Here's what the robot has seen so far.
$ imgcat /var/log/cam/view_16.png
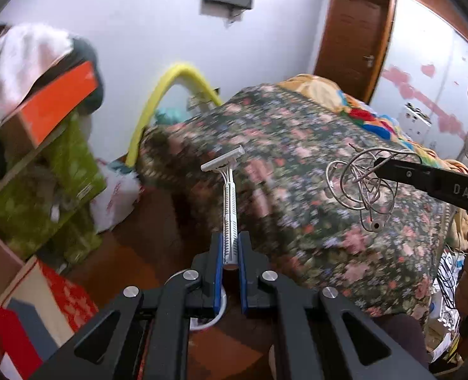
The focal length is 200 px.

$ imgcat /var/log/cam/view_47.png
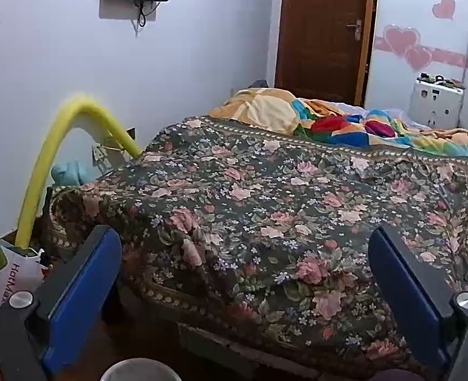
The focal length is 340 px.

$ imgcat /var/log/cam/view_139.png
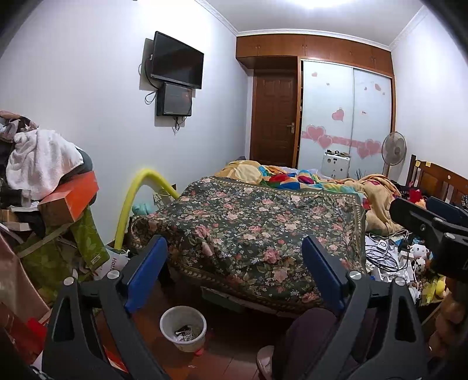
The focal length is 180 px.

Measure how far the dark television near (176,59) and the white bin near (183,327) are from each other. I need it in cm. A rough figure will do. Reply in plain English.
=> It's about 185 cm.
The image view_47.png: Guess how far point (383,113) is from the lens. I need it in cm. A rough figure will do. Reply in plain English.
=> Roughly 137 cm from the viewpoint.
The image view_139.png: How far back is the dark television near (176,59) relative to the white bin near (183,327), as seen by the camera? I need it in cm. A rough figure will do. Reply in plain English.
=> Estimated 57 cm.
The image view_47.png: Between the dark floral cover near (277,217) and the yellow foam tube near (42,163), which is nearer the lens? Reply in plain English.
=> That's the dark floral cover.
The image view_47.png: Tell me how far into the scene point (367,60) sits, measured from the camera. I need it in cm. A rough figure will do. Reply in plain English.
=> Around 224 cm.
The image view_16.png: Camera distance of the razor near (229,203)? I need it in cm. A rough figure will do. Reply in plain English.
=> That's 14 cm.
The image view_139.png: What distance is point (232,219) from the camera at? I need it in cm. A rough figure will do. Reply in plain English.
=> About 78 cm from the camera.
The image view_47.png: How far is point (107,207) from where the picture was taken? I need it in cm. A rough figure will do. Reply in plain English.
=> Point (107,207) sits about 69 cm away.
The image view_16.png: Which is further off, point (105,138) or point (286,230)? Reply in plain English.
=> Point (105,138).
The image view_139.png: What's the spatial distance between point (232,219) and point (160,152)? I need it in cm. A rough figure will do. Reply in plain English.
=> I get 100 cm.
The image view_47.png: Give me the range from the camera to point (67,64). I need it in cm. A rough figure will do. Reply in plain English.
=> 117 cm from the camera.
